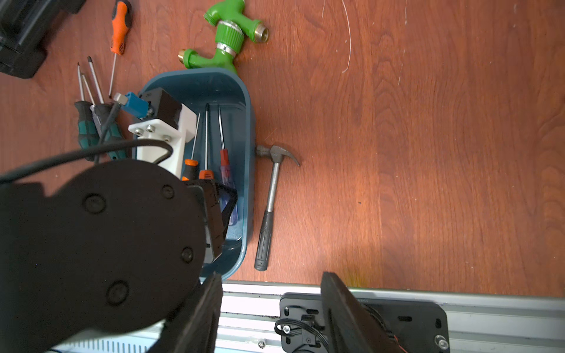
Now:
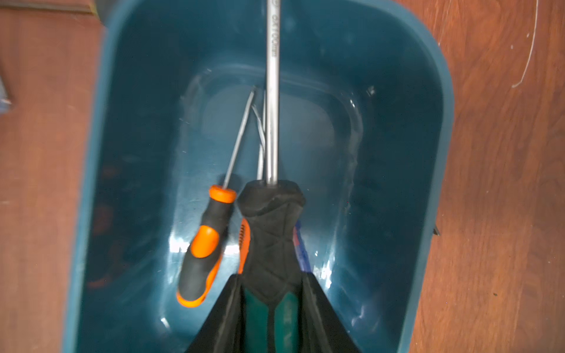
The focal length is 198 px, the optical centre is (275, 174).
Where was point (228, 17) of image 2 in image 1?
[176, 88]
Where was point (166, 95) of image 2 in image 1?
hidden
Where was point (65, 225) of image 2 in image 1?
hidden
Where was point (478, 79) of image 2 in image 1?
[319, 74]
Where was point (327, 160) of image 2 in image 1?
[240, 138]
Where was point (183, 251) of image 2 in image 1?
hidden
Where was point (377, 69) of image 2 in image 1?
[238, 90]
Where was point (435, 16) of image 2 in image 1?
[286, 49]
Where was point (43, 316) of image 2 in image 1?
hidden
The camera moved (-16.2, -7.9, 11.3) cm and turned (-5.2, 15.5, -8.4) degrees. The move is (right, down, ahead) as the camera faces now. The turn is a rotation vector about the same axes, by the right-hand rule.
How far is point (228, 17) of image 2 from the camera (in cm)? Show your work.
In image 1: (176, 88)
Lens distortion: small, but non-square pixels can throw off triangulation
Depth ≈ 11.0 cm
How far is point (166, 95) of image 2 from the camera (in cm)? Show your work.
In image 1: hidden, so can't triangulate
Depth ≈ 12.8 cm
